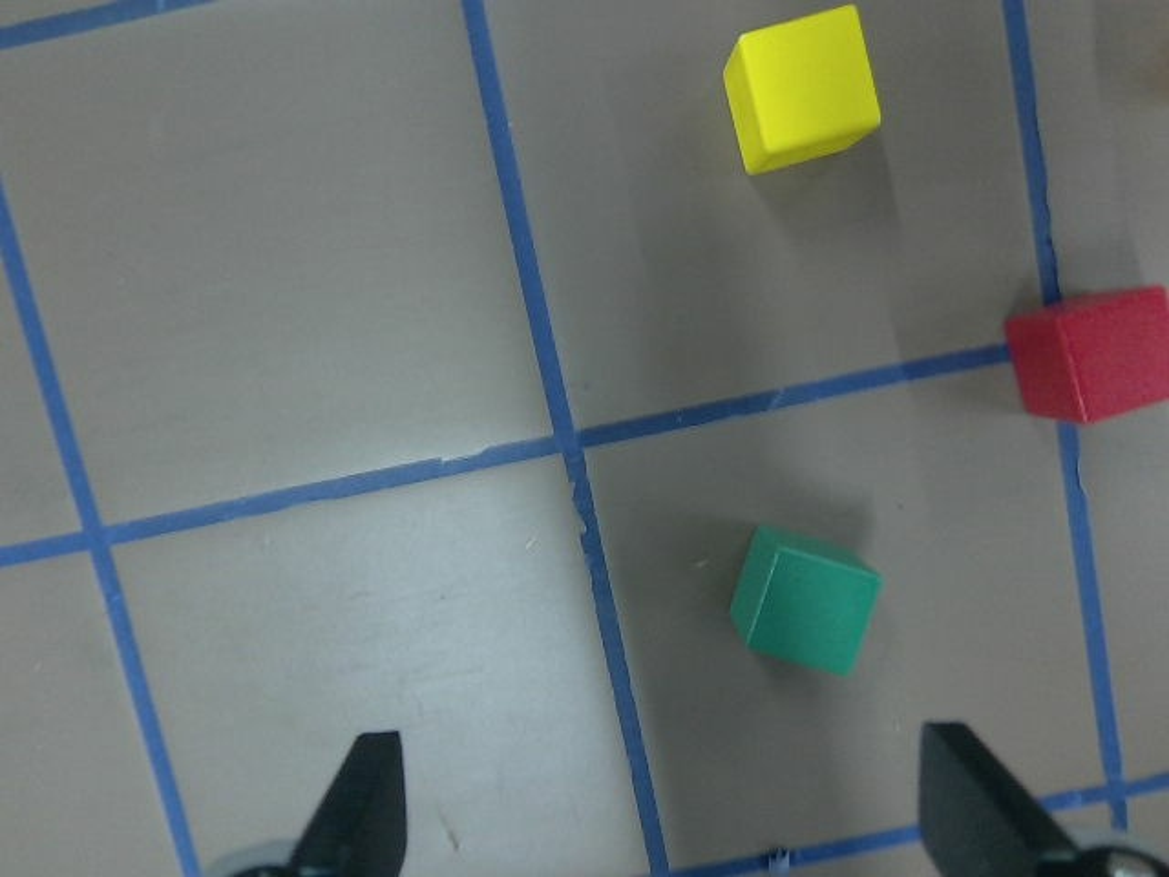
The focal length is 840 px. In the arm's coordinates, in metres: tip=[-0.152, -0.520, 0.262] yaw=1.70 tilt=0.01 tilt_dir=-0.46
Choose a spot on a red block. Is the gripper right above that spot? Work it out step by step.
Red block: at (1089, 355)
Going straight down, the gripper lands at: (616, 500)
Offset right in the image ≈ 0.202 m
Offset up in the image ≈ 0.071 m
Image right, in the arm's axes = (cos(yaw), sin(yaw)) = (cos(1.70), sin(1.70)) = (-0.129, 0.992)
Image up, in the arm's axes = (-sin(yaw), cos(yaw)) = (-0.992, -0.129)
Move = offset right × image right + offset up × image up = 0.202 × (-0.129, 0.992) + 0.071 × (-0.992, -0.129) = (-0.096, 0.191) m
New position = tip + move = (-0.152, -0.520) + (-0.096, 0.191) = (-0.248, -0.329) m
Length of the move = √((-0.096)² + 0.191²) = 0.214 m
Lined up (within 0.02 m)? 0.214 ≥ 0.02, so no
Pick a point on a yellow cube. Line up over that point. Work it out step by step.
Yellow cube: at (797, 77)
Going straight down, the gripper lands at: (616, 500)
Offset right in the image ≈ 0.073 m
Offset up in the image ≈ 0.185 m
Image right, in the arm's axes = (cos(yaw), sin(yaw)) = (cos(1.70), sin(1.70)) = (-0.129, 0.992)
Image up, in the arm's axes = (-sin(yaw), cos(yaw)) = (-0.992, -0.129)
Move = offset right × image right + offset up × image up = 0.073 × (-0.129, 0.992) + 0.185 × (-0.992, -0.129) = (-0.193, 0.049) m
New position = tip + move = (-0.152, -0.520) + (-0.193, 0.049) = (-0.345, -0.471) m
Length of the move = √((-0.193)² + 0.049²) = 0.199 m
Already lined up (within 0.02 m)? 0.199 ≥ 0.02, so no
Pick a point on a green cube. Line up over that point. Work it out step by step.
Green cube: at (806, 594)
Going straight down, the gripper lands at: (616, 500)
Offset right in the image ≈ 0.081 m
Offset up in the image ≈ -0.034 m
Image right, in the arm's axes = (cos(yaw), sin(yaw)) = (cos(1.70), sin(1.70)) = (-0.129, 0.992)
Image up, in the arm's axes = (-sin(yaw), cos(yaw)) = (-0.992, -0.129)
Move = offset right × image right + offset up × image up = 0.081 × (-0.129, 0.992) + (-0.034) × (-0.992, -0.129) = (0.023, 0.085) m
New position = tip + move = (-0.152, -0.520) + (0.023, 0.085) = (-0.129, -0.435) m
Length of the move = √(0.023² + 0.085²) = 0.088 m
Already lined up (within 0.02 m)? 0.088 ≥ 0.02, so no
